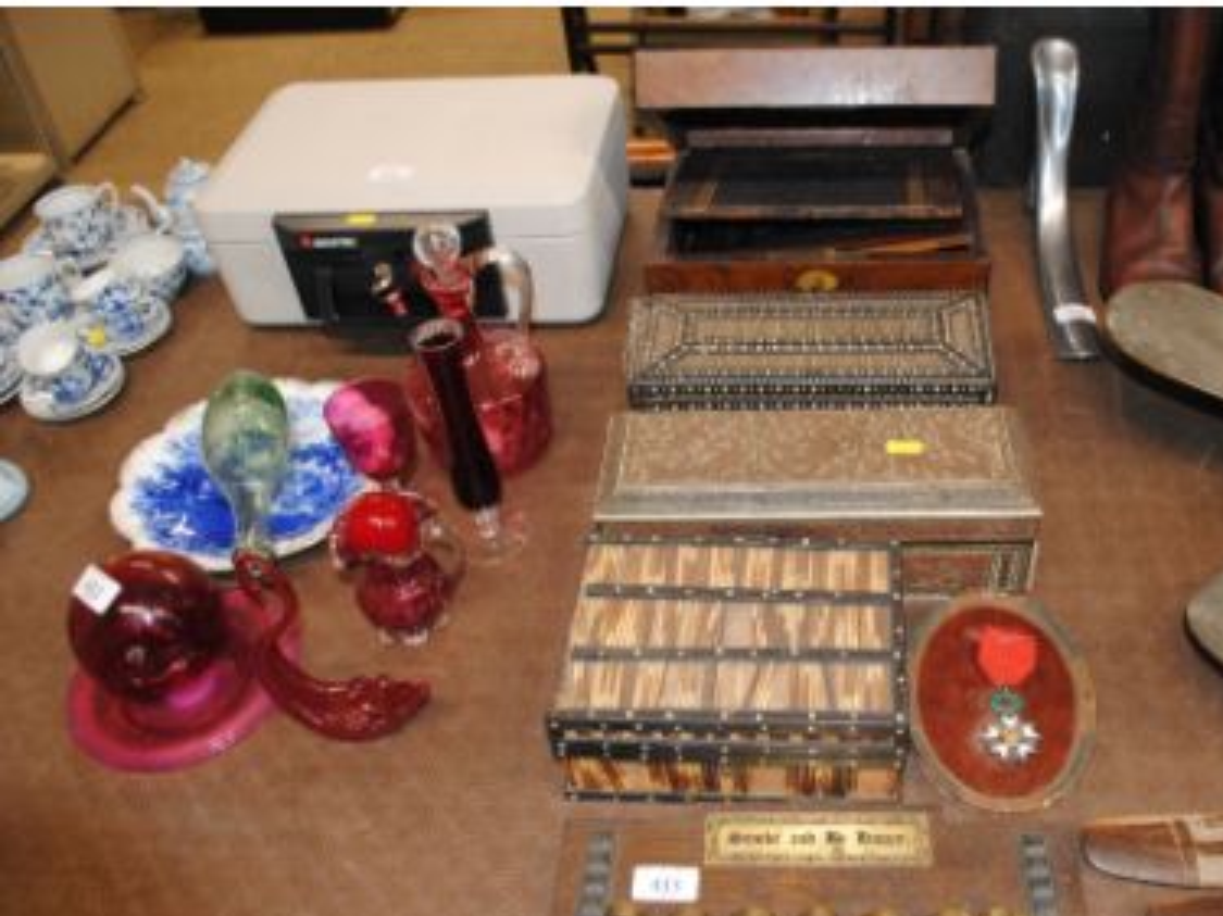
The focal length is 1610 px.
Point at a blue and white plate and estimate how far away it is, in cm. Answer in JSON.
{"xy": [197, 500], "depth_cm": 129.2}
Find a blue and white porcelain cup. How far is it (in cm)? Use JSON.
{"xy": [60, 363], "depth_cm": 138.7}
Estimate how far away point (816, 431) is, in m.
1.236
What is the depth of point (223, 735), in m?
1.161
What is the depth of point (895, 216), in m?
1.400
